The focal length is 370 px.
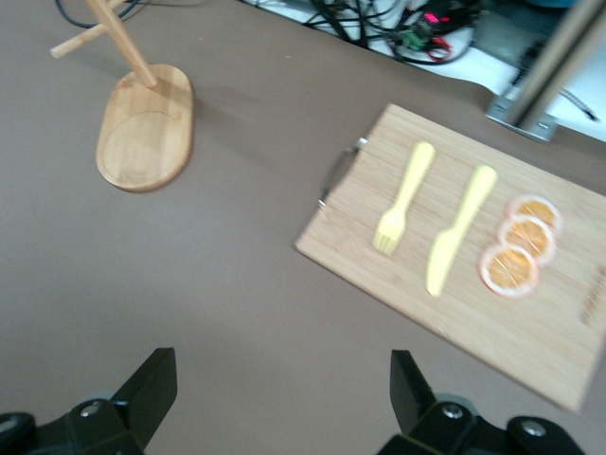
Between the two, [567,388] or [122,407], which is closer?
[122,407]

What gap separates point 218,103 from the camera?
21.46 inches

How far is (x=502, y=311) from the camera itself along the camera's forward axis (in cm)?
39.2

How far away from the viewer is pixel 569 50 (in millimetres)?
359

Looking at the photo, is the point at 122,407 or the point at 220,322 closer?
the point at 122,407

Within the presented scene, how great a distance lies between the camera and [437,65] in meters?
0.542

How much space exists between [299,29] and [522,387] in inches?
22.57

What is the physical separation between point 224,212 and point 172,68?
262 millimetres

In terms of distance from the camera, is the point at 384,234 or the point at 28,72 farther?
the point at 28,72

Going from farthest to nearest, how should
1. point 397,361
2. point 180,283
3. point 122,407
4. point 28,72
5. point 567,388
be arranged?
point 28,72 > point 180,283 > point 567,388 > point 397,361 > point 122,407

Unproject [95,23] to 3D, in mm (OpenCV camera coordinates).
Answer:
(-369, -364, 636)

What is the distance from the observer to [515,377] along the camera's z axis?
1.223ft

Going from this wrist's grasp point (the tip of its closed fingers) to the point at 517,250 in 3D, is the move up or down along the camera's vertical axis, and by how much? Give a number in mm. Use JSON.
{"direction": "up", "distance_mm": 41}

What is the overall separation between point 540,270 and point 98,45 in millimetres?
740

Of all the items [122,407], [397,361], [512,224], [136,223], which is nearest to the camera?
[122,407]

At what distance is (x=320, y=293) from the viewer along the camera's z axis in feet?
1.411

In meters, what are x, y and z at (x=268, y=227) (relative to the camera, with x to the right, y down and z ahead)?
(-0.048, -0.005, 0.466)

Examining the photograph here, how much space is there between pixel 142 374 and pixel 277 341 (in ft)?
0.986

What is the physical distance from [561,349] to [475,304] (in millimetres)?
91

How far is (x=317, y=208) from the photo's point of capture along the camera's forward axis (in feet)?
1.537

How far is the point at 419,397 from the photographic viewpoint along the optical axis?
0.382 ft

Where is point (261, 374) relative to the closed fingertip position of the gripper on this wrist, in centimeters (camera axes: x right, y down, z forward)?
(-3.9, 9.6, 24.0)

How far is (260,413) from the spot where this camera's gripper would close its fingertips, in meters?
0.264

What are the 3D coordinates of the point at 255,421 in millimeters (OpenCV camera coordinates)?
(-54, 202, 388)

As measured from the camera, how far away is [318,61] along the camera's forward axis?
1.819 ft

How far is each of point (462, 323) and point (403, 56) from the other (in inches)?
15.50

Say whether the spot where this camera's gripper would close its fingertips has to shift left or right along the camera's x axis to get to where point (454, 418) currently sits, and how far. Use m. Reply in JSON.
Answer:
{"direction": "right", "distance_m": 0.052}
